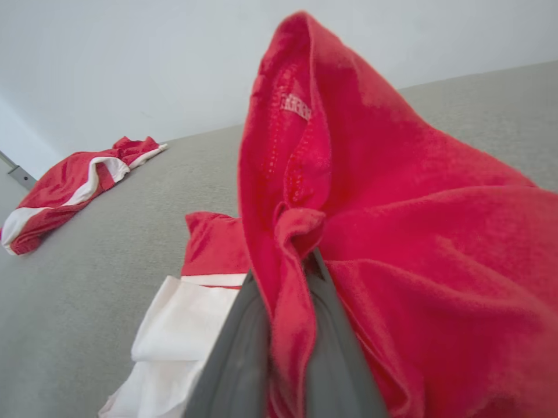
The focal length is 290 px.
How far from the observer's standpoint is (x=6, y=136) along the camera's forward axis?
3.367ft

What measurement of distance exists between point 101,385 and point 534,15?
2.201 ft

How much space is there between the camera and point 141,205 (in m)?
0.38

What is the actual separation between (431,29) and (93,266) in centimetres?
58.1

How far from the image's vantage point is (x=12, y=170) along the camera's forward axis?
1.00m

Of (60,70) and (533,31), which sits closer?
(533,31)

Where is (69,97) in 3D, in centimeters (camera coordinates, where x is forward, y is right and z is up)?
(87.4, -61.0, 32.3)

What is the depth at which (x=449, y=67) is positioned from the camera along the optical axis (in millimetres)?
467

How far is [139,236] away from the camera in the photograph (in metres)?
0.33

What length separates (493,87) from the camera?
0.918 ft

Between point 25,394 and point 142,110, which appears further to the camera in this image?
point 142,110

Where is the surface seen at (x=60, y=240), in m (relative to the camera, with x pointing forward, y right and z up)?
(0.424, -0.318, -0.046)

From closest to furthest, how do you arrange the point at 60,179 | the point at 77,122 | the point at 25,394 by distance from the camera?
the point at 25,394, the point at 60,179, the point at 77,122

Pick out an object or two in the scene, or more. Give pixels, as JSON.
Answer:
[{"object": "red cloth", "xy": [419, 232]}]

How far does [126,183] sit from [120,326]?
29.2cm

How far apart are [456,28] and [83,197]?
25.41 inches

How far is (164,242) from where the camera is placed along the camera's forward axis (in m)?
0.29

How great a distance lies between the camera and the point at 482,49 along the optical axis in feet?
1.43
